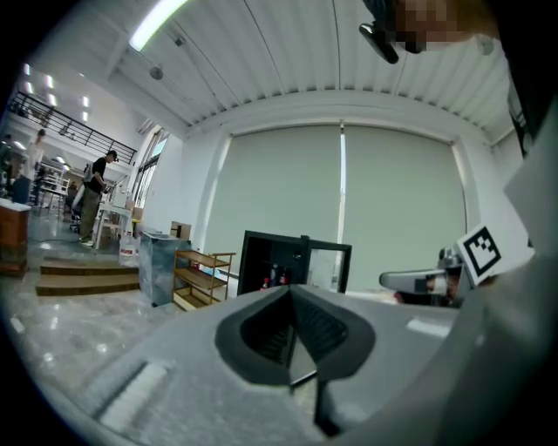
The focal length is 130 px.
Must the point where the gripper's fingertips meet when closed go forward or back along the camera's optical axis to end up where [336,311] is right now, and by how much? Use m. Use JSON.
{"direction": "back", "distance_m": 0.046}

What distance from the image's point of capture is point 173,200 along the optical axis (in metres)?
1.75

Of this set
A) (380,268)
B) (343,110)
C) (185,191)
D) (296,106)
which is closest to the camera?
(380,268)

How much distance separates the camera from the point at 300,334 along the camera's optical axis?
3.12 inches

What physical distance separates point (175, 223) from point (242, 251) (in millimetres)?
1642

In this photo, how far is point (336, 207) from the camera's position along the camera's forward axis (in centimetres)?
126.4

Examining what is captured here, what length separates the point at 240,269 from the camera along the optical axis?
0.71 metres

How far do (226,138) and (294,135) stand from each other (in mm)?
1087

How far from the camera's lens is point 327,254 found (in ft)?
2.16

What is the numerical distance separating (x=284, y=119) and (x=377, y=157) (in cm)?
123.3

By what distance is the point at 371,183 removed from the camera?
1.18 metres

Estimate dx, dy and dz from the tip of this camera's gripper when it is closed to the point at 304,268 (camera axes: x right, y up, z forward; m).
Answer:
(0.086, -0.151, 0.441)

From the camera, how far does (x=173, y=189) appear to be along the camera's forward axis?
1803 millimetres

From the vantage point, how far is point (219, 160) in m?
1.74

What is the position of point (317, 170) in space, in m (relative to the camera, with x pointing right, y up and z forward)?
(0.380, 0.574, 1.368)

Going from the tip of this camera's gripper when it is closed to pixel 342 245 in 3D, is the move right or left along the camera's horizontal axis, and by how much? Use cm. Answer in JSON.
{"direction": "right", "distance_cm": 32.8}

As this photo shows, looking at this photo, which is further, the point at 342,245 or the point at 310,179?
the point at 310,179

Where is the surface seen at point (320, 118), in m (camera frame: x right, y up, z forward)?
(0.457, 1.288, 1.338)

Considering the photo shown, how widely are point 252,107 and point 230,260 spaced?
201.8cm

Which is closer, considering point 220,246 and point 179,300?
point 179,300

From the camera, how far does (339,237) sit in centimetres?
122.0

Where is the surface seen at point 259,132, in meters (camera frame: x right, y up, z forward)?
(-0.349, 1.309, 1.686)

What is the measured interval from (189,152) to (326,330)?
2736mm

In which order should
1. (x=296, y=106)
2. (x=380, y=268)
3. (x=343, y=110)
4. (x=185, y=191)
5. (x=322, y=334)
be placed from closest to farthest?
(x=322, y=334) → (x=380, y=268) → (x=343, y=110) → (x=296, y=106) → (x=185, y=191)

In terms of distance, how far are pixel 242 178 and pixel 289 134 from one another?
848 millimetres

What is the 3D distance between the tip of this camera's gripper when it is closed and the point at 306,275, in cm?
48.0

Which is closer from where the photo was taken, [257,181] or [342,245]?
[342,245]
